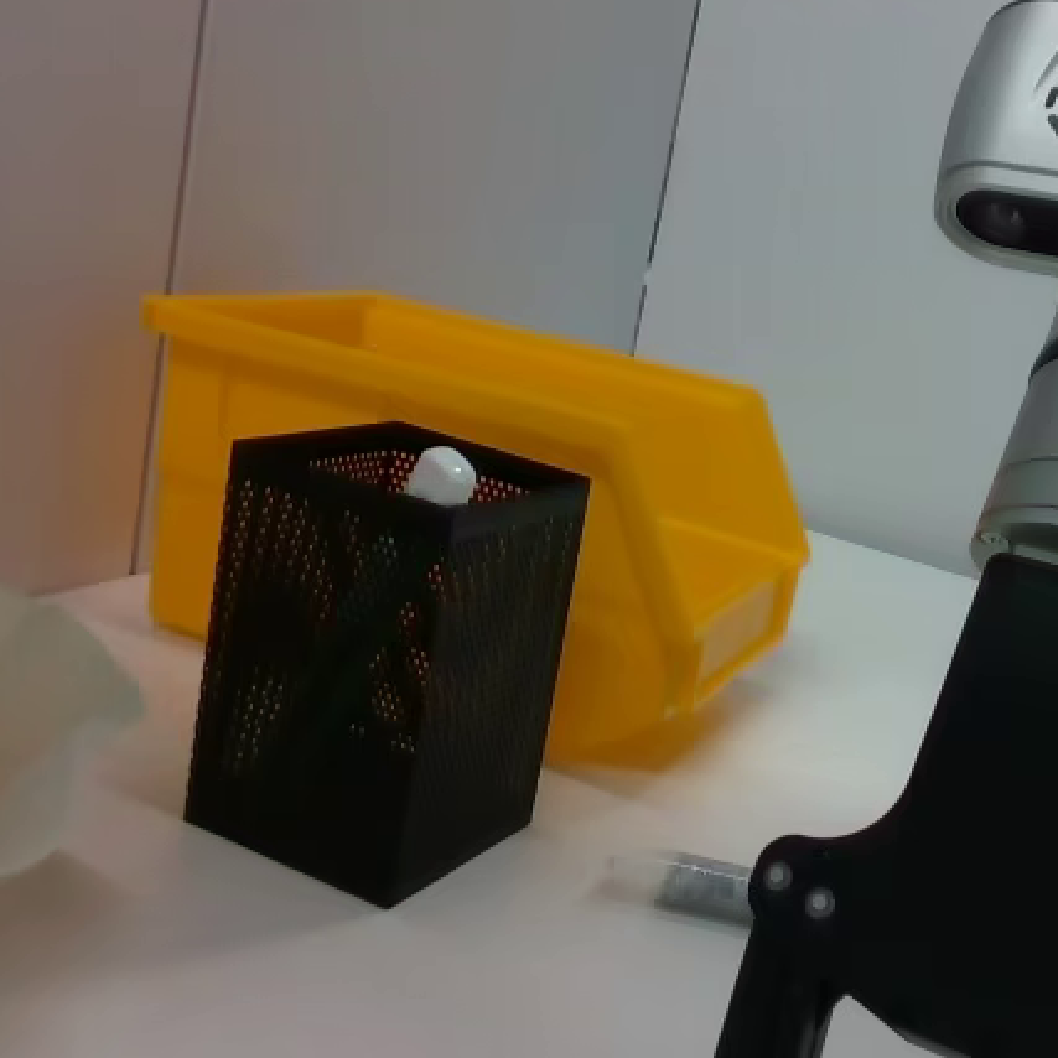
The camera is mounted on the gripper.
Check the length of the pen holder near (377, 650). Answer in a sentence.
I make the pen holder near (377, 650) about 13.7 cm.

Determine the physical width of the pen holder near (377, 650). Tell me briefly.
roughly 9.7 cm

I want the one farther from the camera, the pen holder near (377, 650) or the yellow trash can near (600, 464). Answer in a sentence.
The yellow trash can is more distant.

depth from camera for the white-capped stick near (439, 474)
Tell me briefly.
37.6 cm or so.

